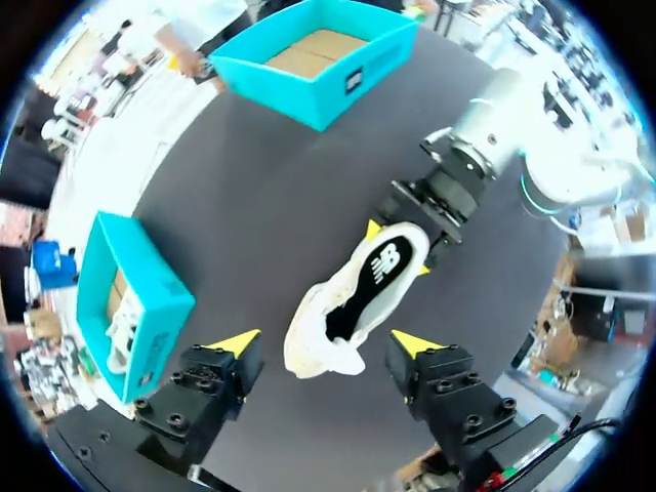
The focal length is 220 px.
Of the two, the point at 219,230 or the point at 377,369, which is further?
the point at 219,230

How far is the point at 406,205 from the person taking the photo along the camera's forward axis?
288mm

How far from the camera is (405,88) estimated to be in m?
0.370

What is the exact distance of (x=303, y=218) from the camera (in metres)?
0.369

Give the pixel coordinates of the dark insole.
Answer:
(377, 275)

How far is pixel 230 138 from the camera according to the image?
0.393 meters

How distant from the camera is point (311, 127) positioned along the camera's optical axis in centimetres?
37.5

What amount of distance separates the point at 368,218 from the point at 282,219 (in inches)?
5.85

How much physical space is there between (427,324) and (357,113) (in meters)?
0.428

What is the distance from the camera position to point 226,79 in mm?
346

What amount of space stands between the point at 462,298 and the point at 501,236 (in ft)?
0.521

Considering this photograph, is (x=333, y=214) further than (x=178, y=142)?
No

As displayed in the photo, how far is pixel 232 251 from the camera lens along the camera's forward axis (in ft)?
1.233

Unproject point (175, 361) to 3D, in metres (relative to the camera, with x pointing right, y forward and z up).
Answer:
(-0.357, 0.374, -0.262)

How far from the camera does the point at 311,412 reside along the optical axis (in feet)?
1.133

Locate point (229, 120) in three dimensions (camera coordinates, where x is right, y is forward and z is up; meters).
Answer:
(-0.224, 0.398, 0.301)

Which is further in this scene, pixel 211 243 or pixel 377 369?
pixel 211 243

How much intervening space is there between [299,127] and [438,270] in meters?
0.377
